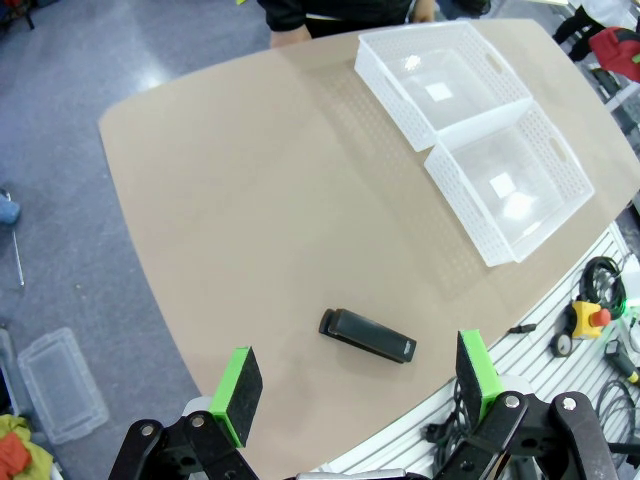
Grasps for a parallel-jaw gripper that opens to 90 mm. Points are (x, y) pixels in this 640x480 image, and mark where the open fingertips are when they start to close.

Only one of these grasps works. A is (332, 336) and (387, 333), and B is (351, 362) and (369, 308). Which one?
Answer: B

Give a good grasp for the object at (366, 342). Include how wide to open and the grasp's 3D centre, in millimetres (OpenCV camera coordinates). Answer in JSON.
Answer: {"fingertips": [[359, 357], [375, 318]], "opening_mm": 54, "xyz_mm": [58, 114, 439]}

